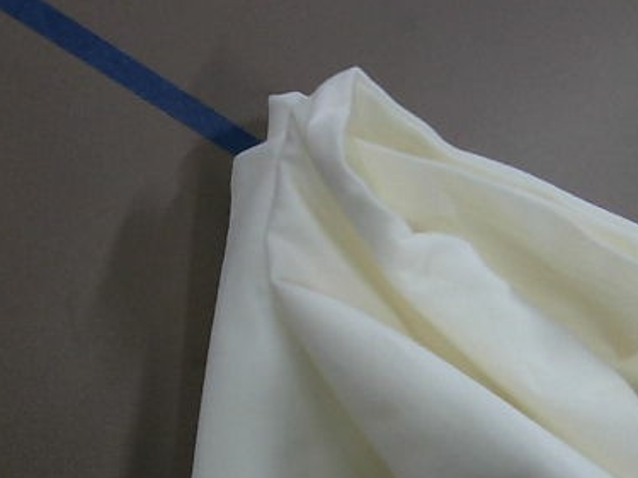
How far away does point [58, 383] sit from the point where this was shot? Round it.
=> About 7 inches.
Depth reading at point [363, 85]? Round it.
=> About 9 inches.
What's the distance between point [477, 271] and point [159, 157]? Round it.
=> About 4 inches.
